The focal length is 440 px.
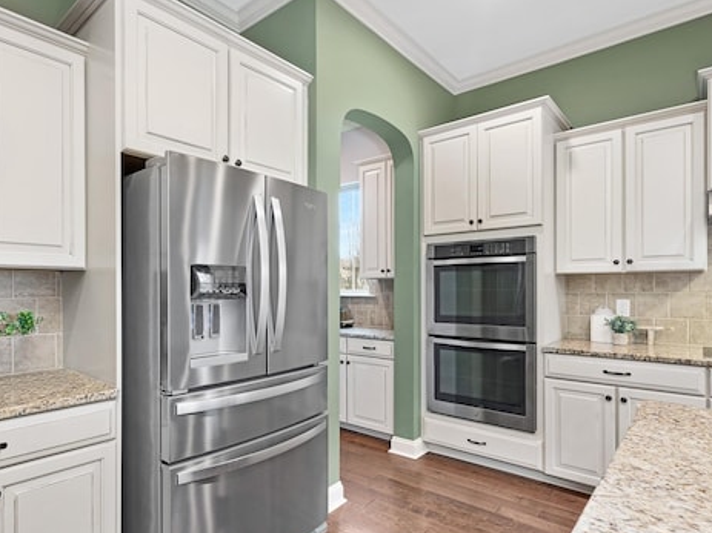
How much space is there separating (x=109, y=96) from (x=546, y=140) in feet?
8.95

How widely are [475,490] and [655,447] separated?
2053mm

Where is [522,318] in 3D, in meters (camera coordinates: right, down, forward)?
(1.10, 0.36, 3.10)

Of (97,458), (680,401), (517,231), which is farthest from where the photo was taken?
(517,231)

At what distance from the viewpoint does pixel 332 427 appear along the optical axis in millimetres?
2594

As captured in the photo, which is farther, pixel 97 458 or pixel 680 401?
pixel 680 401

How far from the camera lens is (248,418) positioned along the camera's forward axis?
183cm

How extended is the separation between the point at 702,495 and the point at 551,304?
248 centimetres

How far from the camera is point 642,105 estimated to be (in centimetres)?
339

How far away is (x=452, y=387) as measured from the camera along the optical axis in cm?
334

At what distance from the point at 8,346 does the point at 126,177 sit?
954 mm

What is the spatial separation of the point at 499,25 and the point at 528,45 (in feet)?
1.41

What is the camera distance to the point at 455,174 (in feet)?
11.3

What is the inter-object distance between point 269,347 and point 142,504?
0.79 meters

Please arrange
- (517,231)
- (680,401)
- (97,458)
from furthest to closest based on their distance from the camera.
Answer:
(517,231)
(680,401)
(97,458)

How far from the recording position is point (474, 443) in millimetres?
3244

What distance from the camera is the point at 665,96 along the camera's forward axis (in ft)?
10.9

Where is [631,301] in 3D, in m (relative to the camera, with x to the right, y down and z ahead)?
(1.93, 0.26, 3.34)

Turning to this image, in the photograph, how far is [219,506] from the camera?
67.0 inches

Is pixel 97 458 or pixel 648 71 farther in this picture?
pixel 648 71

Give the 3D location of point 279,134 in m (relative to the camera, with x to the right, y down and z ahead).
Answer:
(-0.42, -0.71, 2.39)

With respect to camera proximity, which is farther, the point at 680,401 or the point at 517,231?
the point at 517,231

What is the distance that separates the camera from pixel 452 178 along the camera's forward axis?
345 cm
